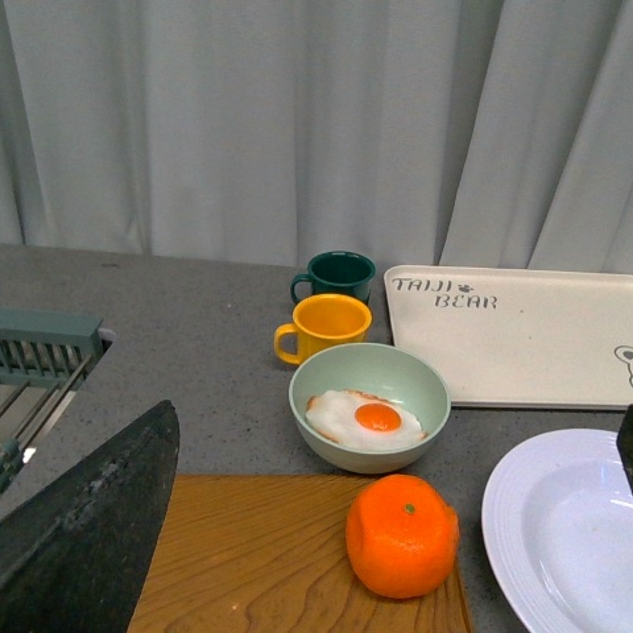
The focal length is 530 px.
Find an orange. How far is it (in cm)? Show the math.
Pixel: (401, 524)
Endpoints: (402, 475), (402, 598)
Span in the image = 598 - 475 = 123 px
Real span ~ 7.3 cm
Distance from the camera = focal length * real span / span in the image = 530 * 7.3 / 123 = 31.5 cm
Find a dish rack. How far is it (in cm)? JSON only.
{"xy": [5, 368], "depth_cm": 61.5}
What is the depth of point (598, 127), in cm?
59.7
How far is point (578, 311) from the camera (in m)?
0.667
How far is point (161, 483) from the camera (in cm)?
9.0
